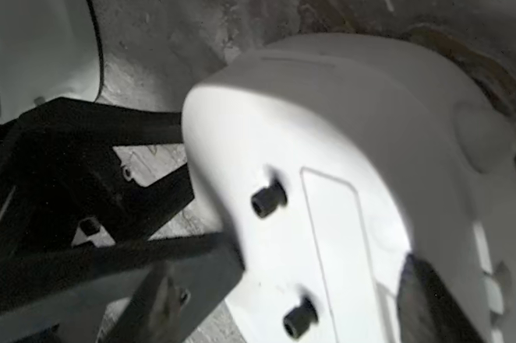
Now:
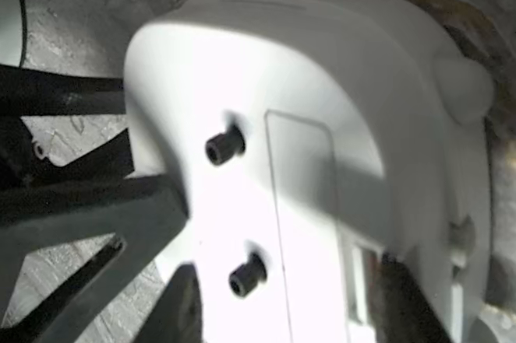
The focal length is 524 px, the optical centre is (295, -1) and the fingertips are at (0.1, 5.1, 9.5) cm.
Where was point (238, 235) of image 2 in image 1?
[289, 279]
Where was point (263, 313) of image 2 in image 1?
out of view
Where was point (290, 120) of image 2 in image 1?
[321, 177]
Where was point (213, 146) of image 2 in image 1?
[257, 200]
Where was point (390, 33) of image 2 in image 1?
[411, 90]
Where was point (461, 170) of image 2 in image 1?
[490, 219]
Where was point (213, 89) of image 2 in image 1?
[256, 146]
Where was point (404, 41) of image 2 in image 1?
[426, 98]
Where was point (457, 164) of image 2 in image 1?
[486, 213]
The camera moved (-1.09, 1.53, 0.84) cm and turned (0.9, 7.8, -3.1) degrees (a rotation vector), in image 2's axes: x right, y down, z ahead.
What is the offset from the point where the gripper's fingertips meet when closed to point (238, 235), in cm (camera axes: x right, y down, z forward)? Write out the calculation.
Same point in image 1: (289, 279)
Lens distortion: small, but non-square pixels can throw off triangulation
Depth by eye ≈ 12.3 cm
Right of the camera ≈ -1.3 cm
Down from the camera ≈ 5.2 cm
Offset = (right, down, depth) - fingertips = (-1.3, 5.2, 12.3) - (0.1, 5.1, 9.5) = (-1.4, 0.1, 2.8) cm
Between the fingers? no
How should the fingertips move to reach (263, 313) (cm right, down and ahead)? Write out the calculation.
Same point in image 1: out of view, so can't triangulate
Depth by eye ≈ 12.3 cm
Right of the camera ≈ -0.7 cm
Down from the camera ≈ 6.9 cm
Offset = (right, down, depth) - fingertips = (-0.7, 6.9, 12.3) - (0.1, 5.1, 9.5) = (-0.8, 1.8, 2.8) cm
Between the fingers? no
